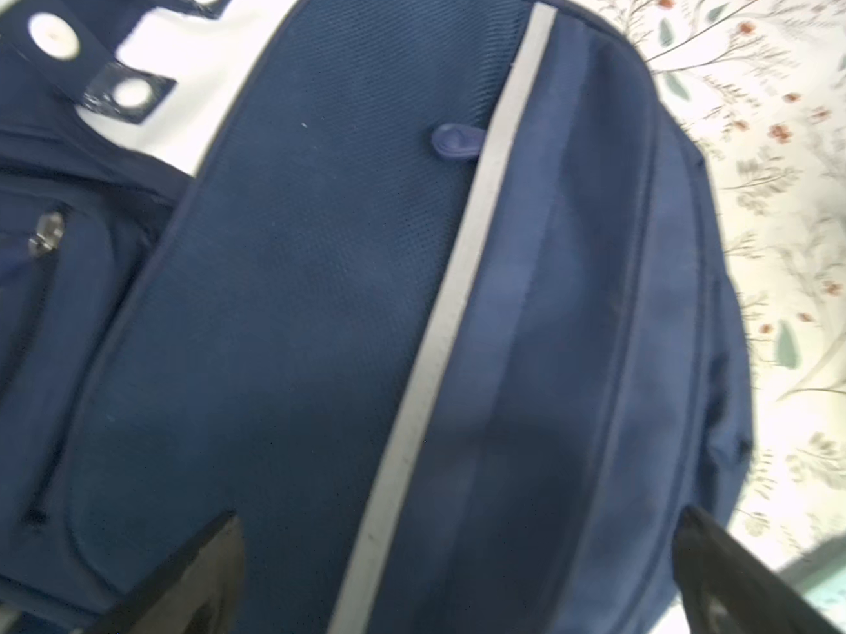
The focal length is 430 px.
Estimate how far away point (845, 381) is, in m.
0.290
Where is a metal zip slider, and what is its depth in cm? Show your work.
Position in the image: (49, 232)
Endpoints: (37, 257), (58, 212)
Size in the image = sqrt((58 - 37)**2 + (257 - 212)**2) = 50 px
True size ~ 1.8 cm
Distance from the camera = focal length * true size / size in the image = 430 * 1.8 / 50 = 15.5 cm
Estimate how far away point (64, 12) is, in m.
0.181
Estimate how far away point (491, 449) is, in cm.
12.8
